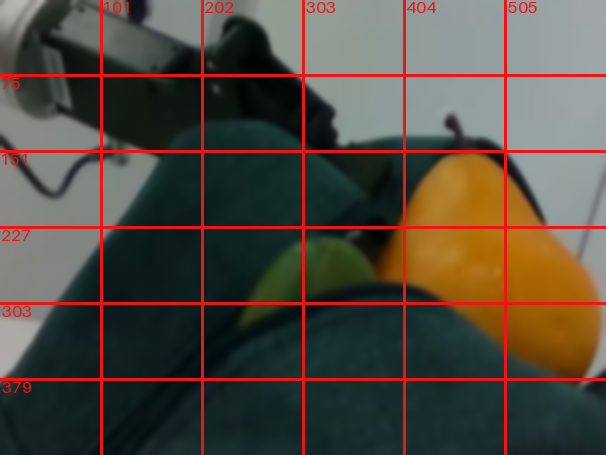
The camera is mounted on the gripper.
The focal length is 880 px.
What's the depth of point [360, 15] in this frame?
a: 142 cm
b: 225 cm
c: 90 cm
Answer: c: 90 cm
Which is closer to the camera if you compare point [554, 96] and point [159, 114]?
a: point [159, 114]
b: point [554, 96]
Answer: a: point [159, 114]
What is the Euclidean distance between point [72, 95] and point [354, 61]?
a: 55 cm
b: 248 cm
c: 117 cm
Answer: a: 55 cm
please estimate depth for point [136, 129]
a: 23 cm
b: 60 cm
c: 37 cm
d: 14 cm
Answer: c: 37 cm
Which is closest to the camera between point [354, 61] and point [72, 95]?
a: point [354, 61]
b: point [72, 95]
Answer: b: point [72, 95]
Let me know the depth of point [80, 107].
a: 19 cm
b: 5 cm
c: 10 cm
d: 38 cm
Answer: d: 38 cm
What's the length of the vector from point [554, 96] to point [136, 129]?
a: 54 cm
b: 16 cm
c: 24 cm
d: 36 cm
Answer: d: 36 cm
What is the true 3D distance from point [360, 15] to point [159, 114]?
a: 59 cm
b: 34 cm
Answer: a: 59 cm
